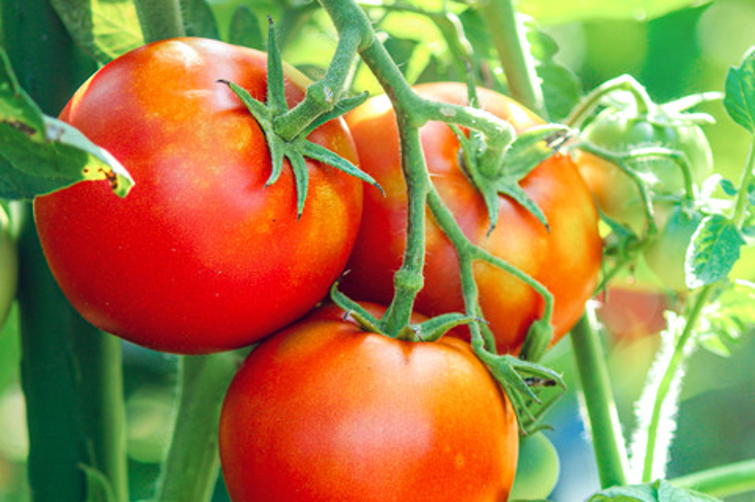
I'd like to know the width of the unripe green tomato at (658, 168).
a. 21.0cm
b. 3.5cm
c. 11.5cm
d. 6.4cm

b. 3.5cm

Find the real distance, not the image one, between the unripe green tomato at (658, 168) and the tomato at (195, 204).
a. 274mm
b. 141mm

b. 141mm

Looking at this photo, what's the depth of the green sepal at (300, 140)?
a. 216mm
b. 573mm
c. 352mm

c. 352mm

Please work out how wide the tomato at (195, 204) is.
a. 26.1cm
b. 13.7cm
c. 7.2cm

c. 7.2cm

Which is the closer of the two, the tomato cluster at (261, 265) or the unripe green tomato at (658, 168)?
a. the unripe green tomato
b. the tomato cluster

b. the tomato cluster

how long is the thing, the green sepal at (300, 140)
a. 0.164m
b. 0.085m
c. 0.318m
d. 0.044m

d. 0.044m

